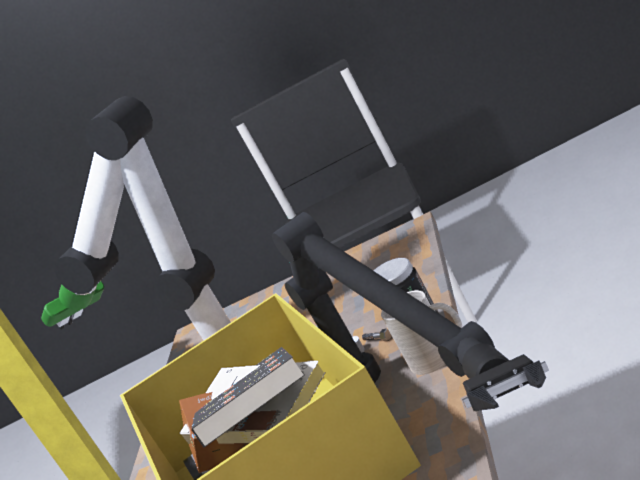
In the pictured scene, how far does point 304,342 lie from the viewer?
1.673 metres

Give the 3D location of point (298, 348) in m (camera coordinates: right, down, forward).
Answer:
(-0.036, 0.183, 1.701)

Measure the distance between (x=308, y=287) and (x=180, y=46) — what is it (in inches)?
97.93

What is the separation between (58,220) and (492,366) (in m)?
3.102

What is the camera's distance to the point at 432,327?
4.460ft

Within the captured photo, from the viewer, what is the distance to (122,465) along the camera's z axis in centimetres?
347.9

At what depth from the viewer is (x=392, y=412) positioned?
1511 mm

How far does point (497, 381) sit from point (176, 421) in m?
0.656

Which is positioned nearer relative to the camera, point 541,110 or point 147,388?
point 147,388

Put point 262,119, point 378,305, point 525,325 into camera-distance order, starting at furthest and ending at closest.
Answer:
point 262,119 > point 525,325 > point 378,305

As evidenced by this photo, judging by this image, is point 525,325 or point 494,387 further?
point 525,325

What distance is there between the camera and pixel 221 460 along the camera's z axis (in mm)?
1471

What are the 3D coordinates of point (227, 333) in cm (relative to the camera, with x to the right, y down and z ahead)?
(-15.2, 15.3, 165.4)

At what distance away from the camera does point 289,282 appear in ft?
5.109

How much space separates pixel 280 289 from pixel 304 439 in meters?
0.880

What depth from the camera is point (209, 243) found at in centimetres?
412.0

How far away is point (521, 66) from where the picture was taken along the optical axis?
3946mm
